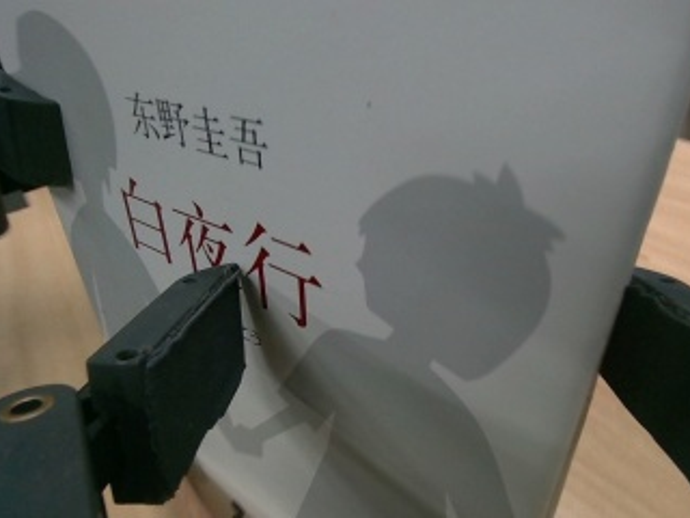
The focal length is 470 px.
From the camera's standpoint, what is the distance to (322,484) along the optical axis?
0.396ft

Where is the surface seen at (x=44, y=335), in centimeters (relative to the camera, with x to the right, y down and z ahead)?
(-20.3, 5.2, 33.3)

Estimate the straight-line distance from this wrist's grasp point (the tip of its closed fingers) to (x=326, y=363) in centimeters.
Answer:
3.0

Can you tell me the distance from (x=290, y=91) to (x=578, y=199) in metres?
0.046

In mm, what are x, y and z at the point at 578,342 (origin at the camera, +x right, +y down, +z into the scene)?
(33, 12, 63)

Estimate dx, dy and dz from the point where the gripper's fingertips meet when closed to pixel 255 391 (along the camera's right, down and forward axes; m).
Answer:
(-0.040, 0.028, 0.012)

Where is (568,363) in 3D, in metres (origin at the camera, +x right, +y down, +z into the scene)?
(0.032, 0.015, 0.065)

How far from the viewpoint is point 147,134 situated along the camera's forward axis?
0.103m

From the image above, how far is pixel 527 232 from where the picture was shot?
6.0 cm

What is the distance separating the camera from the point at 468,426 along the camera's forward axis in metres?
0.079

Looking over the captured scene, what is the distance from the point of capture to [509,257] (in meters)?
0.063

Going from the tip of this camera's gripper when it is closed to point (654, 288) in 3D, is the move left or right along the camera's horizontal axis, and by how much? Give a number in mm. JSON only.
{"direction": "right", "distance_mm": 34}

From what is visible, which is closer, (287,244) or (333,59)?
(333,59)

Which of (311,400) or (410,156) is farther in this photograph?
(311,400)

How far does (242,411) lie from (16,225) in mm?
443

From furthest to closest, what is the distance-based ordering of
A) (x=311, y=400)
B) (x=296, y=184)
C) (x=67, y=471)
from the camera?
(x=311, y=400) > (x=296, y=184) > (x=67, y=471)

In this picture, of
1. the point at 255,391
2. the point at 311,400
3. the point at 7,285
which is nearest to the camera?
the point at 311,400

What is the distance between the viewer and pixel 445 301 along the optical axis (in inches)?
2.84

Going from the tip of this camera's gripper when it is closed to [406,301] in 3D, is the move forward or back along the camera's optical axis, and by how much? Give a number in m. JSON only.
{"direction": "back", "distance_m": 0.035}

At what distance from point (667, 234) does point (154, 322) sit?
0.354 m

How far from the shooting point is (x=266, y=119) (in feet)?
0.263

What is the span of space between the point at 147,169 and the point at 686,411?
112 mm

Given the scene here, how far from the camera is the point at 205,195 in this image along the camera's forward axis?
3.87 inches

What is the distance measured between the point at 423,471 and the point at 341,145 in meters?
0.063

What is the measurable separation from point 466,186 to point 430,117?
0.011 meters

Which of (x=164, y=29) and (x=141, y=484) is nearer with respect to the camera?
(x=141, y=484)

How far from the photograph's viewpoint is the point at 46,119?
126 millimetres
